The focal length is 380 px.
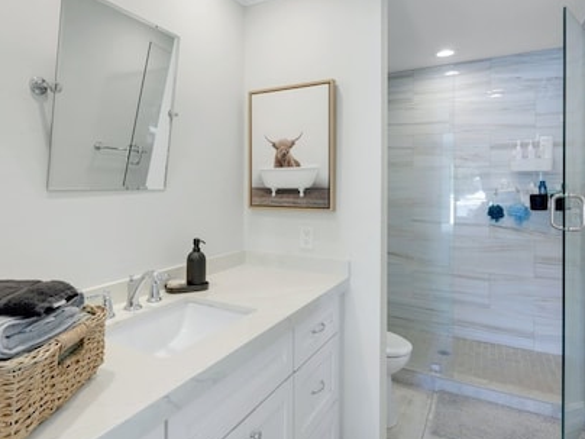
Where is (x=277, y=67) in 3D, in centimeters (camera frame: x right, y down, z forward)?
(-9, -78, 192)

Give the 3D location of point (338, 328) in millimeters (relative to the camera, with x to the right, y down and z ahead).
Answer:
(191, 483, 1767)

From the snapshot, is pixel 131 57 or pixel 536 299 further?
pixel 536 299

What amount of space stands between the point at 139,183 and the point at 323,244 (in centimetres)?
89

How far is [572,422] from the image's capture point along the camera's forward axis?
1.96 m

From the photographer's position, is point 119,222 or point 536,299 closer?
point 119,222

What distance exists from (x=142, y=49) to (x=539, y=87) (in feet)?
9.56

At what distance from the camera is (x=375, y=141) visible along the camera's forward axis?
1.71 metres

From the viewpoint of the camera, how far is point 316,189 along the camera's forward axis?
5.96ft

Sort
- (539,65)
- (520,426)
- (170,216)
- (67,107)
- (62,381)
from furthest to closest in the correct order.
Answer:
(539,65) > (520,426) > (170,216) > (67,107) > (62,381)

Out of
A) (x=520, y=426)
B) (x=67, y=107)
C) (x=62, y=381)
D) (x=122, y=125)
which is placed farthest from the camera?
(x=520, y=426)

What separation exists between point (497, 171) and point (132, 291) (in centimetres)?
286

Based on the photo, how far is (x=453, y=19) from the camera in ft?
7.99

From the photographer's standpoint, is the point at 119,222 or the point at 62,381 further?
the point at 119,222

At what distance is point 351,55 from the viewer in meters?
1.74

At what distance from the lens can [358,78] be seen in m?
1.73

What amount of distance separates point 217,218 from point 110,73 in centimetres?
84

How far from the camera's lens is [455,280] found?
3302 mm

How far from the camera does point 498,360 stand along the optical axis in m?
3.02

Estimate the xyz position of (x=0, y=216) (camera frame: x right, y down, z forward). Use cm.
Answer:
(-82, -1, 99)

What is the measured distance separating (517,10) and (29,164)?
2.71 meters

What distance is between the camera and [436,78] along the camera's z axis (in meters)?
3.26

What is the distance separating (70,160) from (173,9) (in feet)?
2.71
